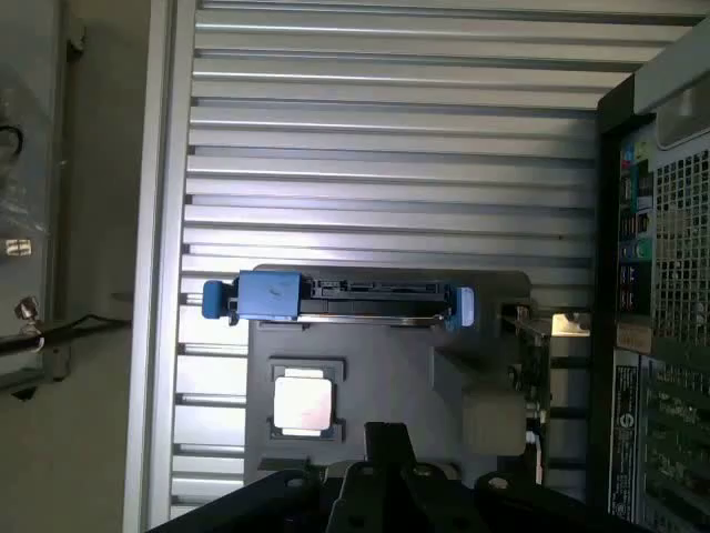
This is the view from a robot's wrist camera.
farther one between the hard drive and the small square silver chip: the small square silver chip
the small square silver chip grip opening: 1.7 in
depth reading for the gpu: 10.9 in
